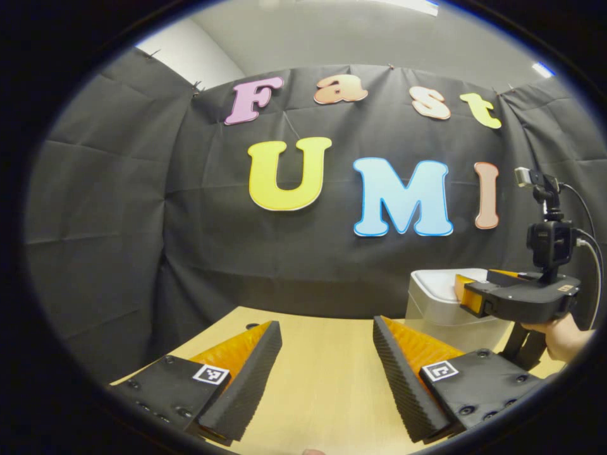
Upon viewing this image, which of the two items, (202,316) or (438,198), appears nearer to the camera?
(438,198)

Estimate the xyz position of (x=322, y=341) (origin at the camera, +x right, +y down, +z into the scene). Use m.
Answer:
(0.037, 0.297, 0.396)

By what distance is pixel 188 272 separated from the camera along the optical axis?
582 millimetres

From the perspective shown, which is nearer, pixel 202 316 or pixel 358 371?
pixel 358 371

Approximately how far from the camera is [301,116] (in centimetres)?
48.9

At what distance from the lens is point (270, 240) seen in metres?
0.510

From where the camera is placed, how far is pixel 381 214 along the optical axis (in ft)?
1.432

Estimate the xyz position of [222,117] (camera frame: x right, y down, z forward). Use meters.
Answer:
(-0.283, -0.418, 0.552)

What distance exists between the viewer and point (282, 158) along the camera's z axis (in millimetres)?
502

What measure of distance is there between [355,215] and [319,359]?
0.375 meters

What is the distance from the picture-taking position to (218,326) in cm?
44.5

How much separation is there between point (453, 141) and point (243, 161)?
58.2 centimetres

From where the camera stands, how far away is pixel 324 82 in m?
0.472

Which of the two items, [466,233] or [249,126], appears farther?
[249,126]

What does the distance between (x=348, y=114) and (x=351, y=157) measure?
153mm

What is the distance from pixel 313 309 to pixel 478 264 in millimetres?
459

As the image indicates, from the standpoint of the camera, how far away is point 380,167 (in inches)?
16.93

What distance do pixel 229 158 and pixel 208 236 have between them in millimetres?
268

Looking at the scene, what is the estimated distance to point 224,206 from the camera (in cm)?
53.9

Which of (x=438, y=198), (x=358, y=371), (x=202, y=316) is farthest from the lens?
(x=202, y=316)

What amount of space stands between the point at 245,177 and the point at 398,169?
398mm

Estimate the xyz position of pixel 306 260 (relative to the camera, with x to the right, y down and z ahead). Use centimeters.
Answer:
(0.8, 9.1, 49.0)

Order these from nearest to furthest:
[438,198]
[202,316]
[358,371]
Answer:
[358,371]
[438,198]
[202,316]
